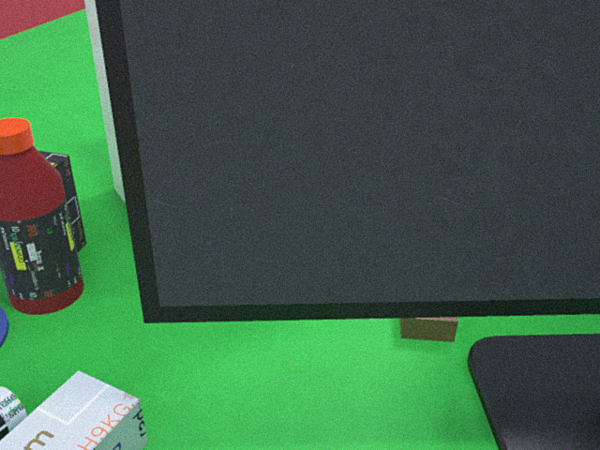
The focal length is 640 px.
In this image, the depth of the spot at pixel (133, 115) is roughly 25.3 cm.
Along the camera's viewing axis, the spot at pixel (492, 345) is 44.0 cm out.
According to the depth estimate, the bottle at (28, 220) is 42.9 cm from the camera.
